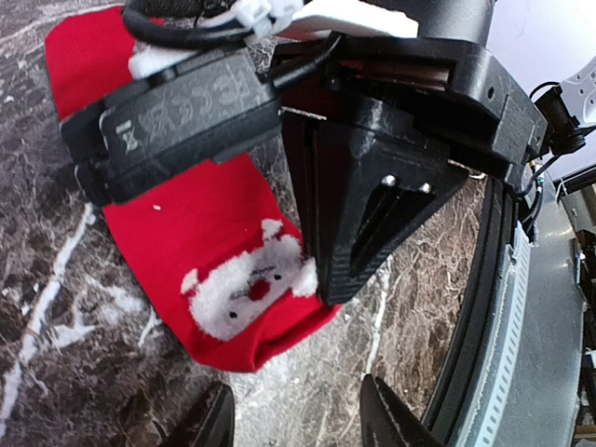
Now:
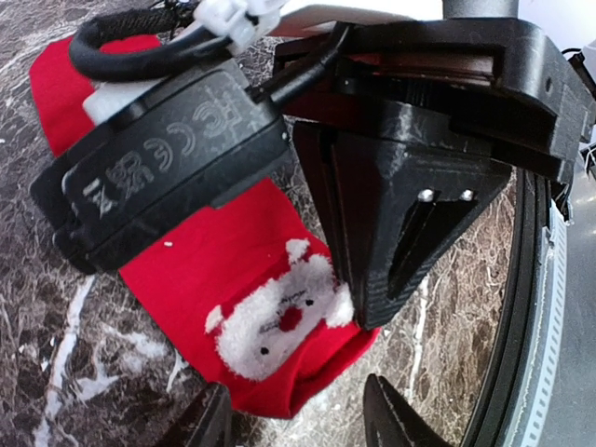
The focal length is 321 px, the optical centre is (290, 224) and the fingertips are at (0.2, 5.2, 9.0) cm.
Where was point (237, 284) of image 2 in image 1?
[213, 252]
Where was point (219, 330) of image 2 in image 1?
[193, 292]
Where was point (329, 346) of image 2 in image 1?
[292, 314]
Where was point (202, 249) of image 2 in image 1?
[186, 216]
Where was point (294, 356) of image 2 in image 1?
[261, 318]
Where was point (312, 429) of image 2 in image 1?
[271, 399]
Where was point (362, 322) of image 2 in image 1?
[325, 296]
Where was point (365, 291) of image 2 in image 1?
[329, 264]
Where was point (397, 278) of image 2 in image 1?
[359, 260]
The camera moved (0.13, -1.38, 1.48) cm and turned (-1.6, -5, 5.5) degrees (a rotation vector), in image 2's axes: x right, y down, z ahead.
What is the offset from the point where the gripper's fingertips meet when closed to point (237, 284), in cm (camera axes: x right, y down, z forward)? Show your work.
In image 1: (213, 252)
Lens distortion: small
Without the rotation = (213, 252) rotated by (1.6, 5, -5.5) degrees = (245, 248)
Shift in y = 248 - 284 = -36 px
Pixels from centre = 248 - 224 = 24 px
Depth = (focal length * move down - pixels from centre * move ahead) / shift = (321 * (-1.38) - 24 * 1.48) / (-36) = (-442.98 - 35.52) / (-36) = -478.5 / (-36) = 13.3 cm
Right of the camera = (x - centre x) * depth / focal length = (237 - 290) * 13.3 / 321 = -2.2 cm
Down from the camera = (y - centre y) * depth / focal length = (284 - 224) * 13.3 / 321 = 2.5 cm
Offset = (right, down, depth) - fingertips = (-2.2, 2.5, 13.3) - (0.2, 5.2, 9.0) = (-2.4, -2.7, 4.3) cm
Would the fingertips close on that exact spot? no
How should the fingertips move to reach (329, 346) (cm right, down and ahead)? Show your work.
In image 1: (292, 314)
Lens distortion: too large to triangulate
Depth by eye ≈ 11.1 cm
Right of the camera ≈ 1.4 cm
Down from the camera ≈ 4.5 cm
Offset = (right, down, depth) - fingertips = (1.4, 4.5, 11.1) - (0.2, 5.2, 9.0) = (1.2, -0.7, 2.1) cm
Would the fingertips close on that exact spot? no
